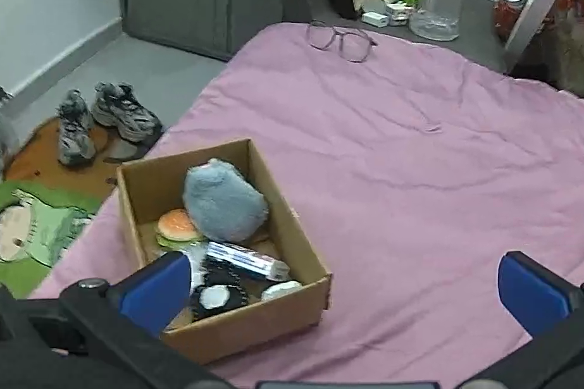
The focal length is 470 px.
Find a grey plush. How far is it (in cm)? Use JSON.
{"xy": [226, 207], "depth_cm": 46.4}
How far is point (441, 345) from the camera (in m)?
0.436
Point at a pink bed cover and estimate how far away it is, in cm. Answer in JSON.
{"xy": [419, 164], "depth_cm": 65.7}
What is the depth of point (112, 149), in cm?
124.4
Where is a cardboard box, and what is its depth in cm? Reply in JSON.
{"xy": [149, 185], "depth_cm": 48.2}
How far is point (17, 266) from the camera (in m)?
0.889
